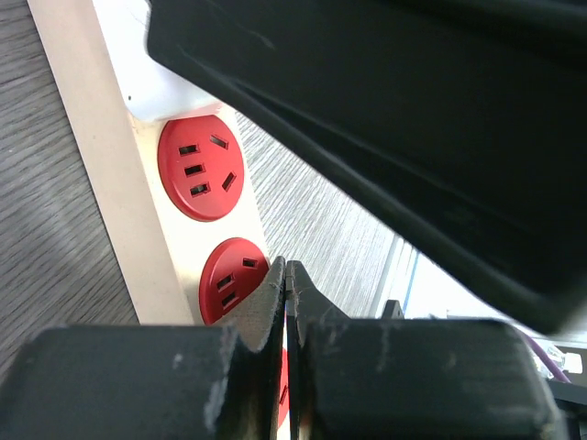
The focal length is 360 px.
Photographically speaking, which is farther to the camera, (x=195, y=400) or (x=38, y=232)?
(x=38, y=232)

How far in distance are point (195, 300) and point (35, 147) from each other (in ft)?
0.210

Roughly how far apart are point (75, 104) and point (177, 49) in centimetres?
6.1

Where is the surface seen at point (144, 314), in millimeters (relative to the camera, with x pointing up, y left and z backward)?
(-32, 51, -123)

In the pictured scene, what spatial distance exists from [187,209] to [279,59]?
67 millimetres

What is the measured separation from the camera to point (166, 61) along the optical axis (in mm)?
66

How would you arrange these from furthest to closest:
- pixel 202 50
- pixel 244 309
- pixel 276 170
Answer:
pixel 276 170 → pixel 244 309 → pixel 202 50

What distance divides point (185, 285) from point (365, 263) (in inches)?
8.90

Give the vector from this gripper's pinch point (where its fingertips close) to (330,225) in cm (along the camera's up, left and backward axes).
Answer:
(1.5, -2.9, -11.1)

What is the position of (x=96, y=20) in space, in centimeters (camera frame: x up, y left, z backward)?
(5.1, 5.1, -9.1)

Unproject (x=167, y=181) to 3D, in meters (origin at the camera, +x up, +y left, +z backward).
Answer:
(0.012, 0.037, -0.105)

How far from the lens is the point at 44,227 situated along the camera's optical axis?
0.103 meters

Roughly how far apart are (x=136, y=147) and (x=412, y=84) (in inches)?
3.17

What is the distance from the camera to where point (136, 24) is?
8.9cm

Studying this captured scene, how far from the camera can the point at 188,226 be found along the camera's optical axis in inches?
4.42

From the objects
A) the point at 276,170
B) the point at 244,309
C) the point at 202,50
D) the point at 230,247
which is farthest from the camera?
the point at 276,170

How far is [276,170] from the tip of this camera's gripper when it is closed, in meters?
0.074

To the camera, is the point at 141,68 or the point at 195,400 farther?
the point at 141,68

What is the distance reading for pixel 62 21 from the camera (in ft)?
0.317

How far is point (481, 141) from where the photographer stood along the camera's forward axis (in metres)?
0.042

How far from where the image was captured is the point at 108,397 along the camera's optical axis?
0.097 ft

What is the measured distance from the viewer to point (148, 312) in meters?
0.121

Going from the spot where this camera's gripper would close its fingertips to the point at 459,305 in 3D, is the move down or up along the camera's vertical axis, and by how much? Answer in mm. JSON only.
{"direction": "down", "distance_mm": 120}

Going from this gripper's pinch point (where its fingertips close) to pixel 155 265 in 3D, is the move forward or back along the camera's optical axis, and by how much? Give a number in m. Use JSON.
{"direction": "back", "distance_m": 0.037}

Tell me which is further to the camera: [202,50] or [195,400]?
[202,50]

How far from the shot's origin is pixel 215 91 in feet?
0.203
